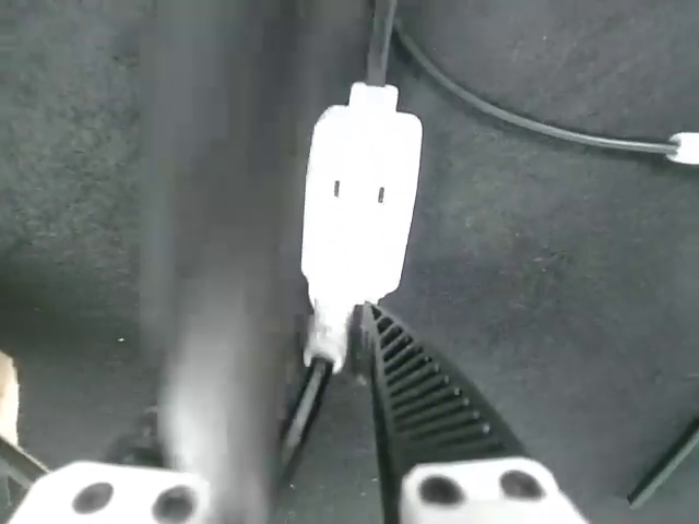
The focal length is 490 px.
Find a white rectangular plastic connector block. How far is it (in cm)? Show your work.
Position in the image: (367, 144)
Edges: (349, 304), (372, 86)
Span in pixels = √((372 − 349)² + (304 − 86)²) = 219 px
Physical span ≈ 5.8 cm
Depth = focal length × physical span ÷ span in pixels = 490 × 5.8 ÷ 219 = 13.0 cm
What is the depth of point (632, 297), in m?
0.166
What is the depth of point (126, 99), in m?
0.141
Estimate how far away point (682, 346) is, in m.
0.174
